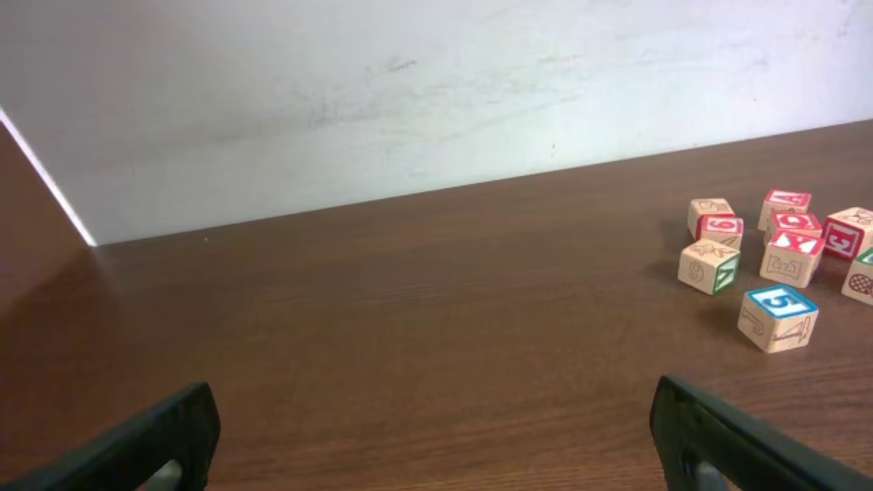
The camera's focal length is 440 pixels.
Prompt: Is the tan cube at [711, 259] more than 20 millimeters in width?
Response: yes

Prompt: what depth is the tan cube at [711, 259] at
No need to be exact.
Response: 348 millimeters

